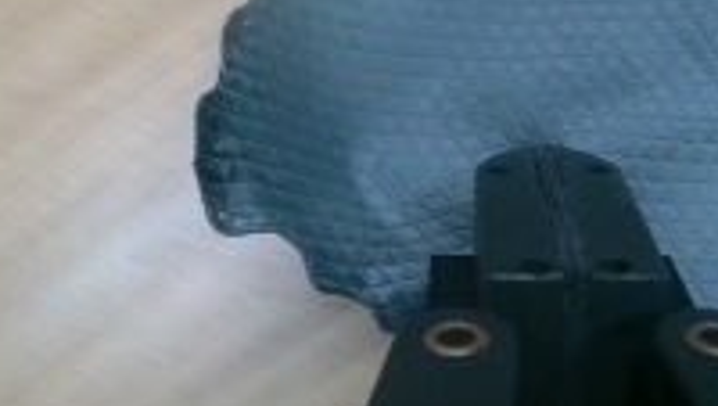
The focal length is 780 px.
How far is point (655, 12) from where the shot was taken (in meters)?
0.100

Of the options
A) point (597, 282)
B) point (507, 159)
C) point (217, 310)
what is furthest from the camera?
point (217, 310)

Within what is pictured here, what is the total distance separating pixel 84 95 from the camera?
0.133 m

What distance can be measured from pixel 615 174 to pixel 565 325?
0.080 ft

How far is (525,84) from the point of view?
0.334 ft

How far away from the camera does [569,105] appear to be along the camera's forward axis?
0.328ft

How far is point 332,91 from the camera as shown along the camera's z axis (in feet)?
0.342

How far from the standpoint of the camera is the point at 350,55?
0.105 m

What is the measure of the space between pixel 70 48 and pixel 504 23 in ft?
0.244

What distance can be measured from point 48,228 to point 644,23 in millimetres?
95

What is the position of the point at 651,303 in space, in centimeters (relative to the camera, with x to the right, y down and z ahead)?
(2.9, 1.0, 7.3)

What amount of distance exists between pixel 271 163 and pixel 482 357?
0.149 ft

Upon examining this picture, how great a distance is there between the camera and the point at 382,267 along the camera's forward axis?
98 millimetres

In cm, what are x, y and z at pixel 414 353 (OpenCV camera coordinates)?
(0.5, 1.3, 6.8)

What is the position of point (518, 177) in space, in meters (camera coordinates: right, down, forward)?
(0.019, -0.003, 0.091)

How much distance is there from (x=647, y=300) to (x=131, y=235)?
0.082m

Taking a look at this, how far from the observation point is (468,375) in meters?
0.065

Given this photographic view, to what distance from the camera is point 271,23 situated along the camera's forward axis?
10.5 centimetres

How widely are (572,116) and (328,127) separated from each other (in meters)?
0.032

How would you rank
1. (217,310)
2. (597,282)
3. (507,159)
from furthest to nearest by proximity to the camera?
(217,310) > (507,159) > (597,282)

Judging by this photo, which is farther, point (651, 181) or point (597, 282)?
point (651, 181)

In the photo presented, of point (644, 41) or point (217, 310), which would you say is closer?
point (644, 41)
